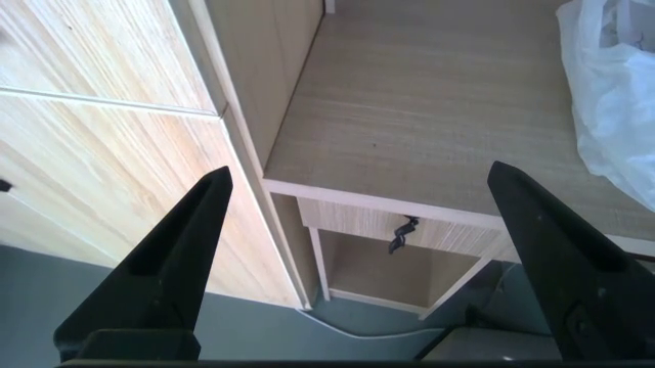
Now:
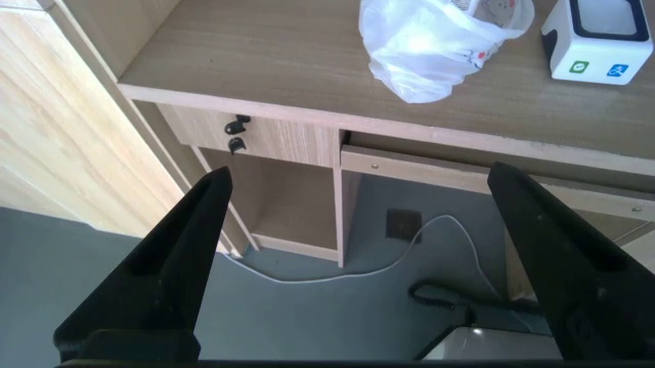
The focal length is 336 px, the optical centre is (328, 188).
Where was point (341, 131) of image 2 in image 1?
hidden
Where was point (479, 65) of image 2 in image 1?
out of view
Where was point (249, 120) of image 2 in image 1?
[420, 220]
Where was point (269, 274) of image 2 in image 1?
[344, 328]
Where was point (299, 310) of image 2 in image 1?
out of view
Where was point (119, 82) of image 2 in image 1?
[265, 177]
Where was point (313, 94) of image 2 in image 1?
hidden
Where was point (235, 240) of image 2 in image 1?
[309, 293]
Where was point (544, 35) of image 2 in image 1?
out of view
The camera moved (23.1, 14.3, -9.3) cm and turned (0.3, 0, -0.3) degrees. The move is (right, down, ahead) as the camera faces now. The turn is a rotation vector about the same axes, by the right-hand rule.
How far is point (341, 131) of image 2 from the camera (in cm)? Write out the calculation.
Same point in image 1: hidden, so can't triangulate
Depth ~ 49.8 cm
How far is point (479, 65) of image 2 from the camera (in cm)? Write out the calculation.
Same point in image 1: out of view, so can't triangulate
Depth ~ 43.3 cm
